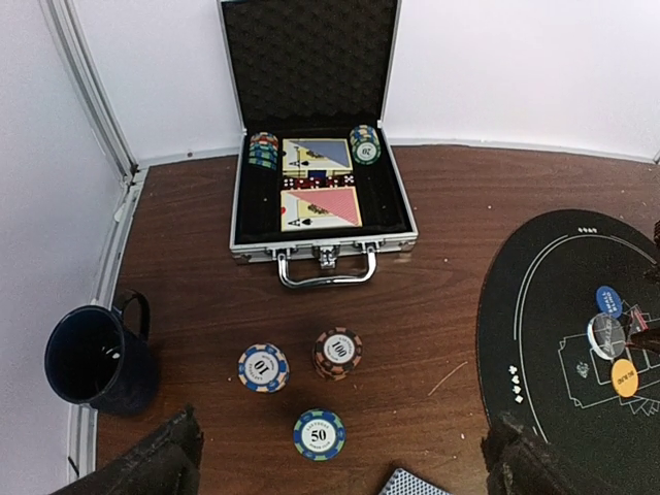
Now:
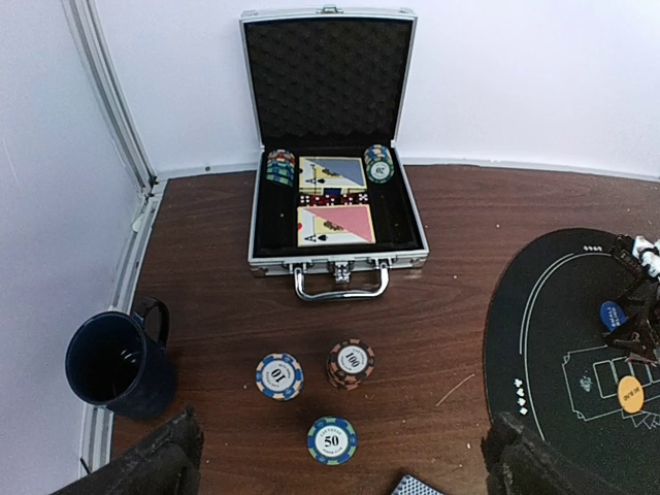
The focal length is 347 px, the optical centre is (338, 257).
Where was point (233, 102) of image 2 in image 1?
[213, 85]
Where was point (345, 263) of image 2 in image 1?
[331, 248]
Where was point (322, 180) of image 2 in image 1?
[306, 163]
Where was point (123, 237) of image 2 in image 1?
[104, 228]
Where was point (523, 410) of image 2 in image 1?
[518, 399]
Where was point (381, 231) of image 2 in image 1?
[367, 214]
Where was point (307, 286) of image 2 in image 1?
[292, 272]
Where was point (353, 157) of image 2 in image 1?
[338, 138]
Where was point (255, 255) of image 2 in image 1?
[237, 241]
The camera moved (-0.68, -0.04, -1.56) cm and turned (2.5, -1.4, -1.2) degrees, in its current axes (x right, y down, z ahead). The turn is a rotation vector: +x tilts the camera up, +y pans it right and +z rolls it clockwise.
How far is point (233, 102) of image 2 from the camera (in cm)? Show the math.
Match in image 1: (213, 85)
Lens distortion: too large to triangulate
Estimated depth ≈ 45.2 cm
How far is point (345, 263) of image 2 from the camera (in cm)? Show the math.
Match in image 1: (331, 248)
Lens distortion: small
With the camera's turn undone = (331, 248) rotated by (-2.5, 1.4, 1.2) degrees = (340, 263)
Parallax in x = 340 - 345 = -5 px, too small to triangulate
Estimated depth ≈ 38.2 cm
